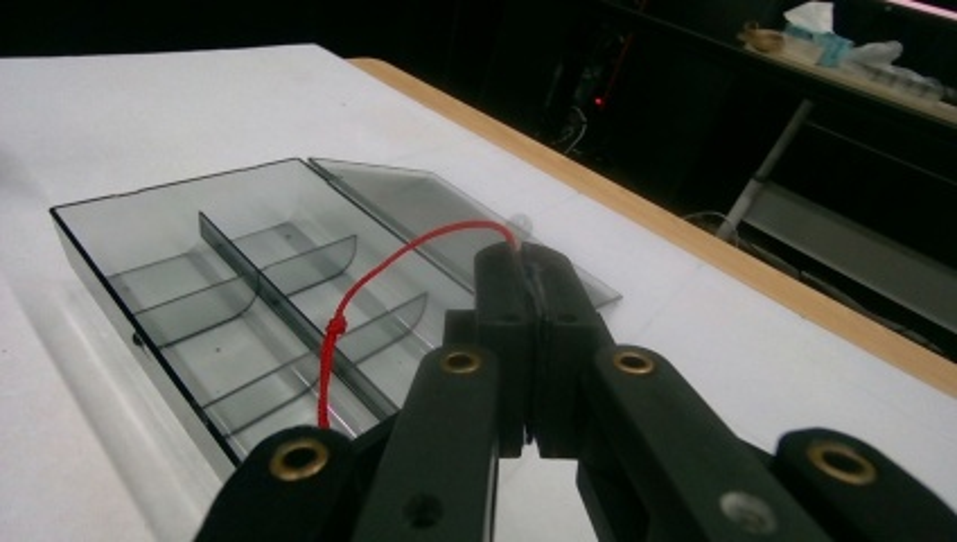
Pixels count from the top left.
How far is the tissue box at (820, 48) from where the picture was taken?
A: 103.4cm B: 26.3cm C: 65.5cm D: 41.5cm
A
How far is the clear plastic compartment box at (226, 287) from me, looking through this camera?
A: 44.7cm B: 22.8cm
B
